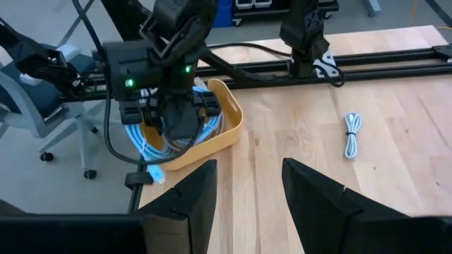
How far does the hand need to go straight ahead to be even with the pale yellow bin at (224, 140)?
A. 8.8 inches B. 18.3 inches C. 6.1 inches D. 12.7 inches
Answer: D
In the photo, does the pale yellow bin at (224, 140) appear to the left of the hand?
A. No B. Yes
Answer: B
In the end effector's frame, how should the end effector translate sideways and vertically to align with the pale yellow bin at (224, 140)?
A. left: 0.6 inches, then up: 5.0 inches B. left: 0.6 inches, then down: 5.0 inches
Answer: B
